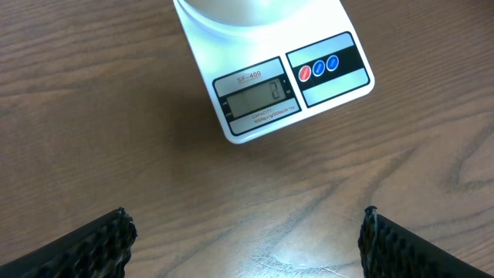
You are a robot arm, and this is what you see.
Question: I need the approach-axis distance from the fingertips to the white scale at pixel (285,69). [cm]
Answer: 16.6 cm.

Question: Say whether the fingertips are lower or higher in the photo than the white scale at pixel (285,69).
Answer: Lower.

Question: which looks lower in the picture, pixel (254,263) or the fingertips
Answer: Pixel (254,263).

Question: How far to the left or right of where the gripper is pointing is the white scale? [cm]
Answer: 3.4 cm to the right.

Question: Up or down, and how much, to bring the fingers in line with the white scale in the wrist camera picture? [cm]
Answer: 2.9 cm up.

